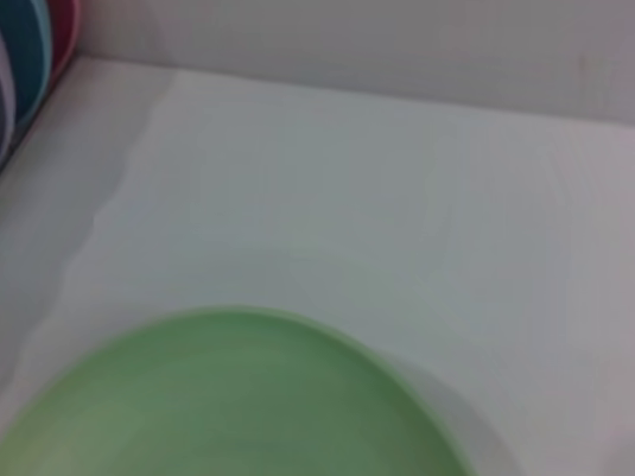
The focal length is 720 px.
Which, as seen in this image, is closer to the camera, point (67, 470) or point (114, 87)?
point (67, 470)

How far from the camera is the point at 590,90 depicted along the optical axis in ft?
1.28

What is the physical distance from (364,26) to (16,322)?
23.7 centimetres

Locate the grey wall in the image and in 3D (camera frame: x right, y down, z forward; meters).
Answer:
(414, 24), at (0.052, -0.114, 0.386)

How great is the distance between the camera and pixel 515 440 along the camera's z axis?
0.30m

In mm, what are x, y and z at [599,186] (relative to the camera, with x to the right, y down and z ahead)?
(148, -27, 377)

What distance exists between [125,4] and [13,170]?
11.7 centimetres

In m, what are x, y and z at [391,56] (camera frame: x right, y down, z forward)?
(0.041, -0.102, 0.407)

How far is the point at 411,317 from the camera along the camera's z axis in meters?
0.34

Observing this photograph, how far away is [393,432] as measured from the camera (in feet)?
0.94

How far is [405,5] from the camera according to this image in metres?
0.38

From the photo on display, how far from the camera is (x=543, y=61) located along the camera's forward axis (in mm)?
383

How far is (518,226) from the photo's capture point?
365 mm

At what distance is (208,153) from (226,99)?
0.148 feet

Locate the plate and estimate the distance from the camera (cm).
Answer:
[234, 433], 28.8 cm

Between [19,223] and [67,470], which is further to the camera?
[19,223]

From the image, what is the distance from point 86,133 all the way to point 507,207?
247 millimetres

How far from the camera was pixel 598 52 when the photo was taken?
1.215 feet
